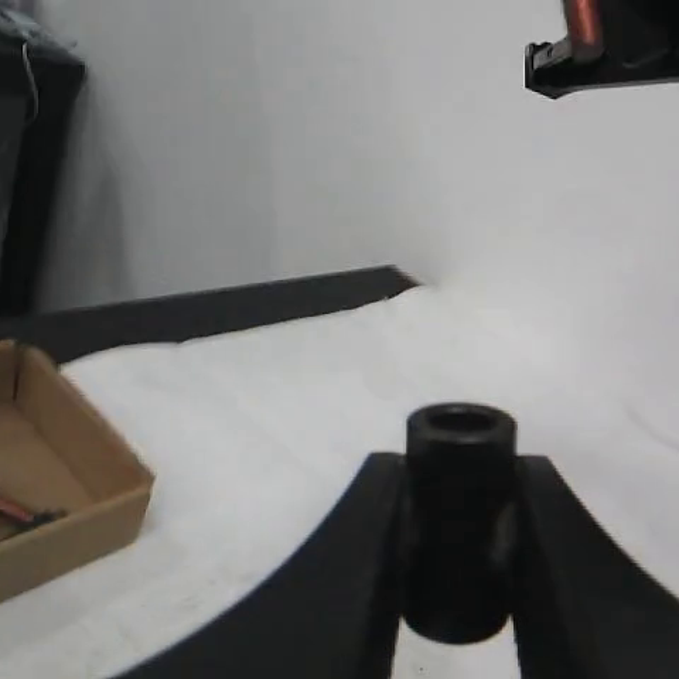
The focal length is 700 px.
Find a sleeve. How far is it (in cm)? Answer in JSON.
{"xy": [461, 524], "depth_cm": 10.2}
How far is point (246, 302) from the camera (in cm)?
66.9
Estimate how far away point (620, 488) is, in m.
0.623
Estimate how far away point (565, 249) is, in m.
0.709
